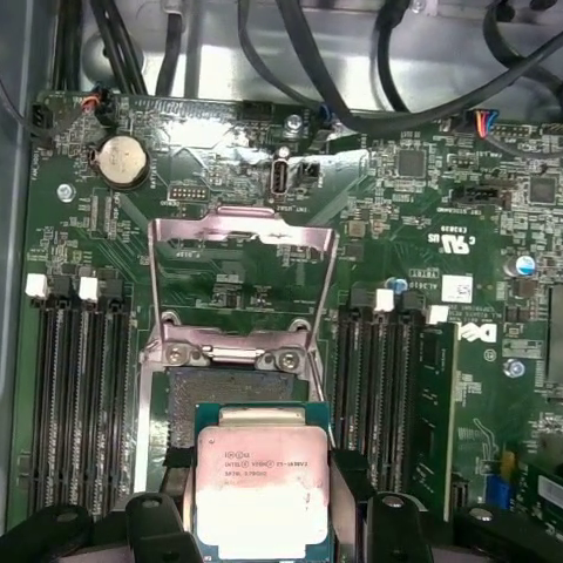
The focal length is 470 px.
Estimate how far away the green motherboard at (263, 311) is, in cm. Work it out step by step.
True size ~ 22.7 cm
Opposite edges: (21, 311), (550, 311)
Size in pixels = 550 - 21 = 529 px
Distance from the camera = focal length * true size / size in pixels = 470 * 22.7 / 529 = 20.2 cm
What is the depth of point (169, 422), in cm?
19.4
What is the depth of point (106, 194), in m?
0.198
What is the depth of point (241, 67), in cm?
21.4
